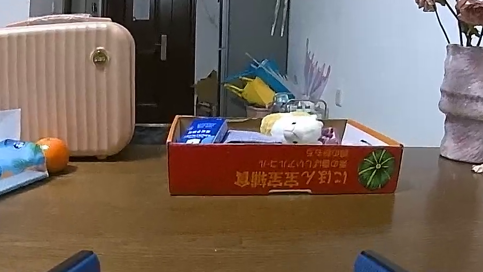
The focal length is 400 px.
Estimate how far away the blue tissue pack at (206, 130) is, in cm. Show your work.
Actual size ≈ 6.1 cm
Edge pixels: (185, 130), (227, 130)
Size in pixels = 227 − 185 = 42 px
Depth = focal length × actual size ÷ size in pixels = 400 × 6.1 ÷ 42 = 58.1 cm
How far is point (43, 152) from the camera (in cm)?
55.5
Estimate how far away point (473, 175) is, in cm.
63.4
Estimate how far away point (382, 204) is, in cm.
50.1
